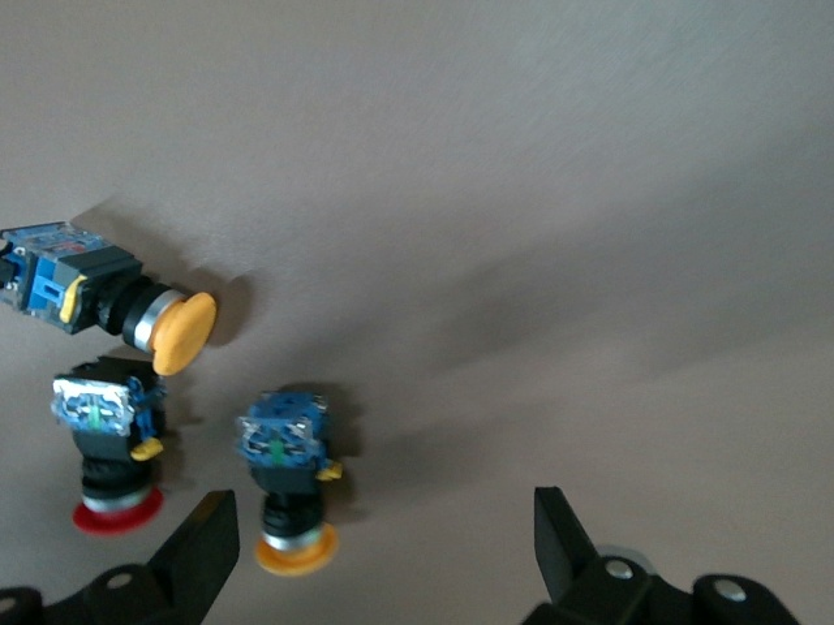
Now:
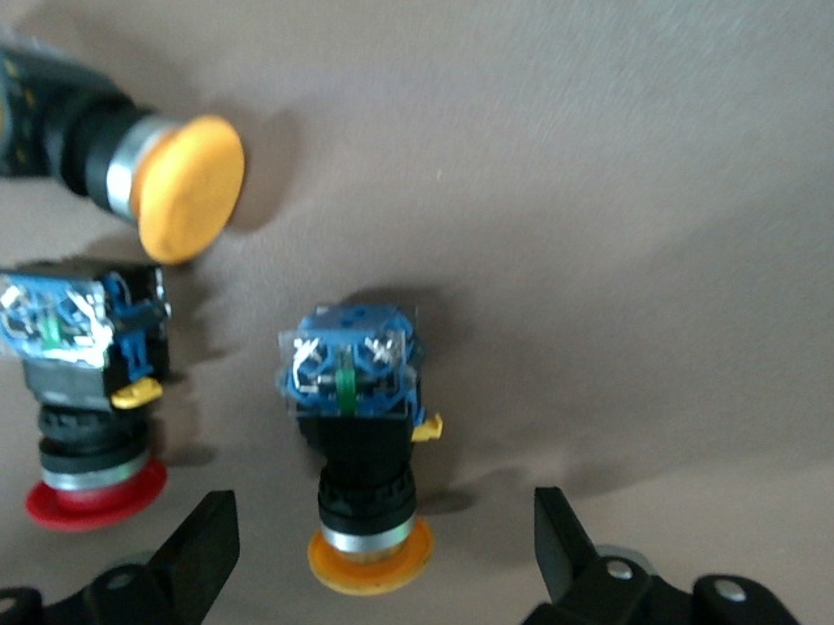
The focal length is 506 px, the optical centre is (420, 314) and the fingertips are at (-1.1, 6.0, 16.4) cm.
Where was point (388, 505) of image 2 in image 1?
[305, 518]
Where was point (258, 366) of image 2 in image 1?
[225, 428]
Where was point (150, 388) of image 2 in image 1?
[155, 446]
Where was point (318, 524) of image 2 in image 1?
[261, 532]
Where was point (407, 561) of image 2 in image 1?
[319, 554]
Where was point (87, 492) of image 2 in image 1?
[112, 513]
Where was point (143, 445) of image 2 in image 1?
[148, 479]
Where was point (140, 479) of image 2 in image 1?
[145, 502]
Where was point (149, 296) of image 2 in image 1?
[154, 385]
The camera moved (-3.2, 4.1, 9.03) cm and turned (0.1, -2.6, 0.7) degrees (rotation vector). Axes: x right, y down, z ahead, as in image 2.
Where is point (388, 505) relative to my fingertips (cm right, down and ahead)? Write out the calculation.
Match in image 1: (305, 518)
Lens distortion: small
Corrected for the turn = (305, 518) rotated by (-0.1, 2.6, -0.7) degrees = (331, 518)
Disparity in x = 331 - 388 = -57 px
Pixels from centre = 331 - 420 = -89 px
Depth = (focal length · move right - pixels from centre · move ahead) / disparity = (506 · (-3.2) - (-89) · 9.03) / (-57) = (-1619.2 - (-803.67)) / (-57) = -815.53 / (-57) = 14.3 cm
Right of the camera = (x - centre x) · depth / focal length = (388 - 420) · 14.3 / 506 = -0.9 cm
Down from the camera = (y - centre y) · depth / focal length = (505 - 314) · 14.3 / 506 = 5.4 cm
From the fingertips = (right, down, depth) - fingertips = (-0.9, 5.4, 14.3) - (-1.1, 6.0, 16.4) = (0.2, -0.6, -2.1) cm
If I closed now, would that point be between the fingertips? yes
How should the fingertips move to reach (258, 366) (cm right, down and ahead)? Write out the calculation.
Match in image 1: (225, 428)
Lens distortion: small
Corrected for the turn = (225, 428) rotated by (-0.1, 2.6, -0.7) degrees = (252, 429)
Disparity in y = 429 - 366 = 63 px
Pixels from centre = 429 - 314 = 115 px
Depth = (focal length · move down - pixels from centre · move ahead) / disparity = (506 · 4.1 - 115 · 9.03) / 63 = (2074.6 - 1038.45) / 63 = 1036.15 / 63 = 16.4 cm
Right of the camera = (x - centre x) · depth / focal length = (258 - 420) · 16.4 / 506 = -5.3 cm
Down from the camera = (y - centre y) · depth / focal length = (366 - 314) · 16.4 / 506 = 1.7 cm
From the fingertips = (right, down, depth) - fingertips = (-5.3, 1.7, 16.4) - (-1.1, 6.0, 16.4) = (-4.2, -4.3, 0.0) cm
If I closed now, would that point be between the fingertips? no
